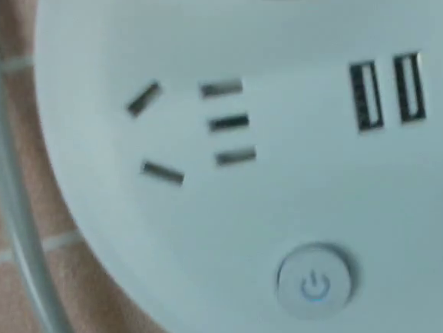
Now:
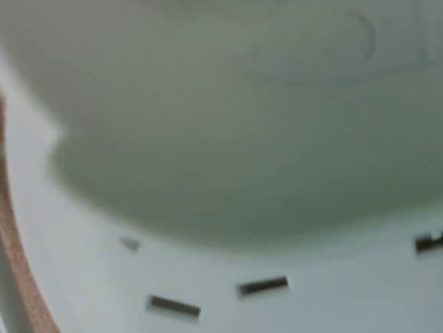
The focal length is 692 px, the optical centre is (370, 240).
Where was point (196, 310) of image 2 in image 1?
[180, 176]
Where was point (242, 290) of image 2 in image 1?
[219, 159]
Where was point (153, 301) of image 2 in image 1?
[145, 165]
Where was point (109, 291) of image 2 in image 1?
[110, 157]
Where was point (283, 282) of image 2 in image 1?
[252, 153]
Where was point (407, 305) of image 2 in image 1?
[350, 177]
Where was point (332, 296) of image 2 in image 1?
[291, 167]
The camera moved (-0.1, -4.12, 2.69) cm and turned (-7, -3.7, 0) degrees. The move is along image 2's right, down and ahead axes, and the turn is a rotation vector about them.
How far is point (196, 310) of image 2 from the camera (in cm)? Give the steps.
Same point in image 1: (180, 176)
Lens distortion: small
Without the rotation = (180, 176) rotated by (7, 3.7, 0) degrees = (224, 91)
Parallax in y = 91 − 310 = -219 px
Pixels from centre = 91 − 240 = -149 px
Depth = (focal length × move down − pixels from centre × move ahead) / parallax = (692 × (-4.12) − (-149) × 2.69) / (-219) = (-2851.04 − (-400.81)) / (-219) = -2450.23 / (-219) = 11.2 cm
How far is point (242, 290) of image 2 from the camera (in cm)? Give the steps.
Same point in image 1: (219, 159)
Lens distortion: small
Without the rotation = (219, 159) rotated by (7, 3.7, 0) degrees = (262, 73)
Parallax in y = 73 − 290 = -217 px
Pixels from centre = 73 − 240 = -167 px
Depth = (focal length × move down − pixels from centre × move ahead) / parallax = (692 × (-4.12) − (-167) × 2.69) / (-217) = (-2851.04 − (-449.23)) / (-217) = -2401.81 / (-217) = 11.1 cm
